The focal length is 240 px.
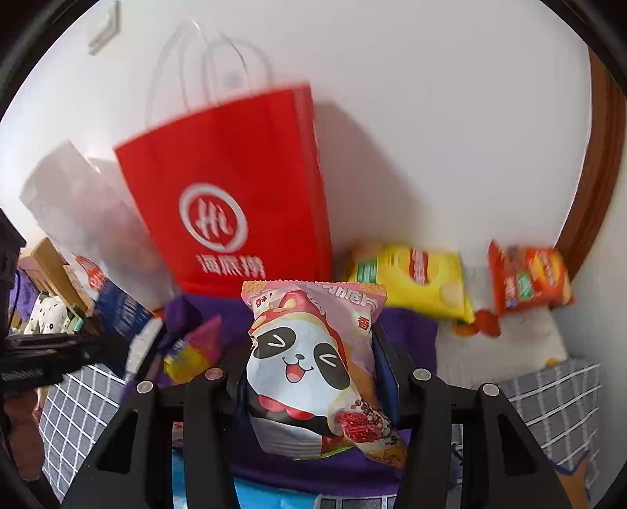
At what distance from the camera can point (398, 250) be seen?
0.333 metres

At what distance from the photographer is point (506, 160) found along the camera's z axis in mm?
237

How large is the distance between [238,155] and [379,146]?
174 millimetres

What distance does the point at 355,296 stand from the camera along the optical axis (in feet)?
0.360

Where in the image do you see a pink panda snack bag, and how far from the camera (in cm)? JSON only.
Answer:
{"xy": [306, 352], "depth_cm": 7.4}

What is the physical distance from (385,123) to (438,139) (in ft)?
0.236

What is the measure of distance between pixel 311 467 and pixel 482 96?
17.74 inches

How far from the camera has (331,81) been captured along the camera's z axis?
0.703 feet

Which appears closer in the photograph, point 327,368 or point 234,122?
point 327,368

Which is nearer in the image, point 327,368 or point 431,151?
point 327,368

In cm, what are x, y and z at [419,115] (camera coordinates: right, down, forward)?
(12.0, -18.0, 22.8)

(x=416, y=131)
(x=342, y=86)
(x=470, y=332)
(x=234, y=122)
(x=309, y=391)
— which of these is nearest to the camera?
(x=309, y=391)

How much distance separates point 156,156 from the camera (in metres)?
0.188

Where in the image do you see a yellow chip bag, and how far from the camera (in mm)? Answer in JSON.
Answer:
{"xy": [415, 277], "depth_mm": 299}

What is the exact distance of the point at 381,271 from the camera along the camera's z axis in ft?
1.004

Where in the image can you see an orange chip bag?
(528,277)

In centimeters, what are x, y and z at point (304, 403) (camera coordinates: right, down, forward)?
(-0.4, 4.1, 6.4)

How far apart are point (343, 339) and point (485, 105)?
0.321m

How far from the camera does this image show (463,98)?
199mm

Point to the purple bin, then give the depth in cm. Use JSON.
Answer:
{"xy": [408, 329], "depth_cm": 25.8}

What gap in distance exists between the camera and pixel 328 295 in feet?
0.344
